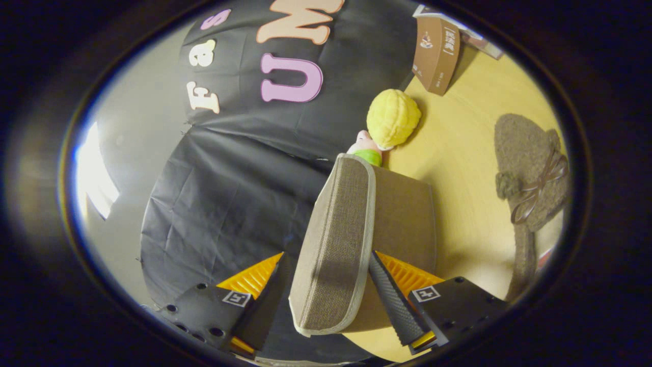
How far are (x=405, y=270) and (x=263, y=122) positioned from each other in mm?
1038

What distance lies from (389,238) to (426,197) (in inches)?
4.74

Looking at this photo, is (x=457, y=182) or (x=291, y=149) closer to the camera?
(x=457, y=182)

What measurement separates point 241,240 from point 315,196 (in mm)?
498

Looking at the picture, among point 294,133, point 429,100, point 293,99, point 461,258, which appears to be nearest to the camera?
point 461,258

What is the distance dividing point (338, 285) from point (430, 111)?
40.6cm

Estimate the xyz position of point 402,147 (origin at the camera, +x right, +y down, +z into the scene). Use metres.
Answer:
(0.191, -0.130, 0.397)

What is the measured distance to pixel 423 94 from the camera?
0.31m

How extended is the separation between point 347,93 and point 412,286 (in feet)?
2.53

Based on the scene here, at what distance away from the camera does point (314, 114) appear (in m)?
0.76

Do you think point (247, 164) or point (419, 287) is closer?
point (419, 287)

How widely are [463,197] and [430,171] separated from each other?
0.10 meters

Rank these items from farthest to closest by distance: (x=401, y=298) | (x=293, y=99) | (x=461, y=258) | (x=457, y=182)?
(x=293, y=99) > (x=457, y=182) > (x=461, y=258) > (x=401, y=298)

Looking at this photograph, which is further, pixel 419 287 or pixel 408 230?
pixel 408 230

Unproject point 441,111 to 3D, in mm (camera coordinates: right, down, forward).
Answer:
(233, -188, 253)

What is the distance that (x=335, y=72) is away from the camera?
0.53 metres

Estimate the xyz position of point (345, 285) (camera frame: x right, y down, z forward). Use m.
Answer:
(0.013, 0.091, 0.118)

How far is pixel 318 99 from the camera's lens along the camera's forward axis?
67.8 cm

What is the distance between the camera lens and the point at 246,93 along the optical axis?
2.235 ft

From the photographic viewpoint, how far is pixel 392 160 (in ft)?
1.46

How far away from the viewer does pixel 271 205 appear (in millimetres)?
863

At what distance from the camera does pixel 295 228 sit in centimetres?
84.4

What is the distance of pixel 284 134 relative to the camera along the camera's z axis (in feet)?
3.03
